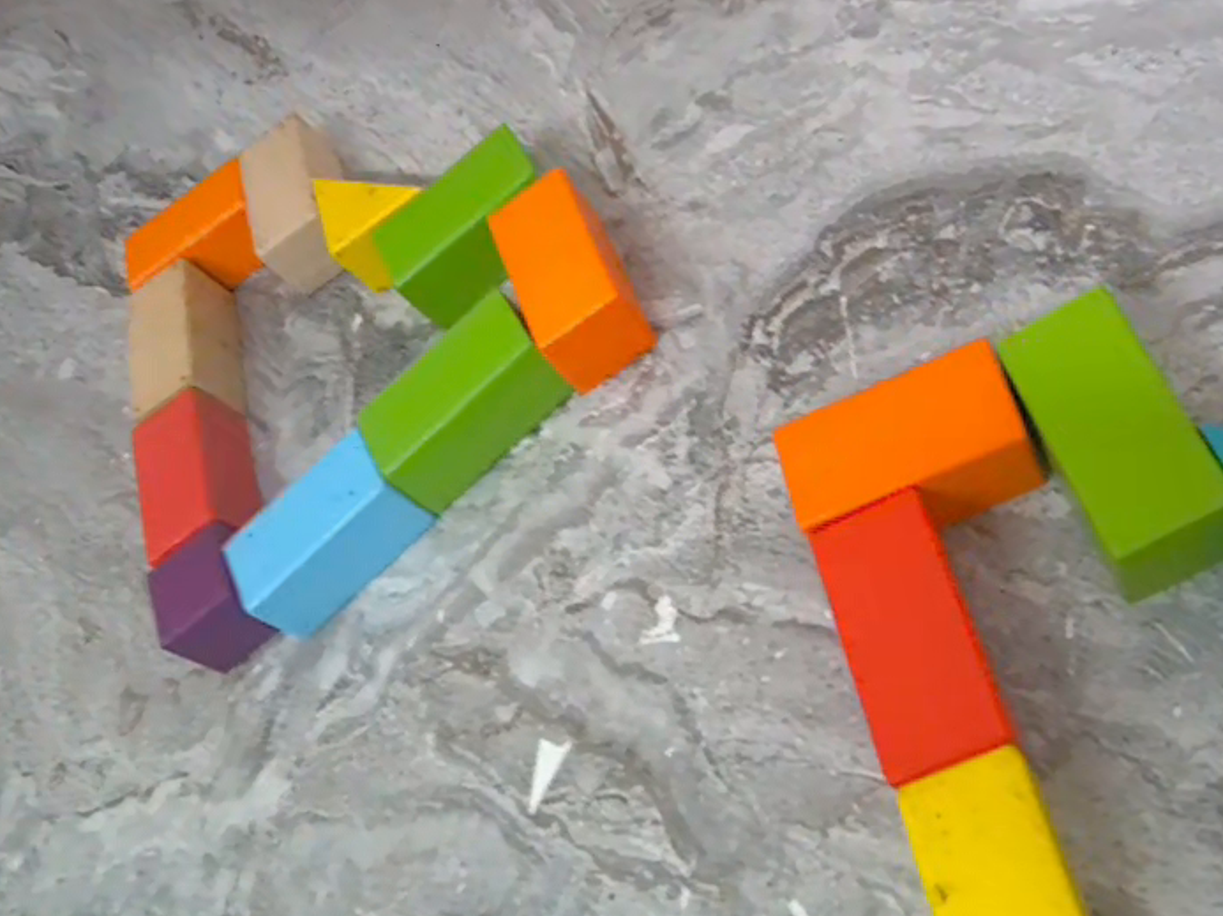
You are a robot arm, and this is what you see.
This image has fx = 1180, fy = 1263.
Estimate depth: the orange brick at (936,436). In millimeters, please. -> 292 mm
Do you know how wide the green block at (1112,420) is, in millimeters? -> 30 mm
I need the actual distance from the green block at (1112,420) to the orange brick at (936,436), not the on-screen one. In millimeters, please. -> 42 mm
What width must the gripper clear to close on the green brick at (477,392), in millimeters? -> 38 mm
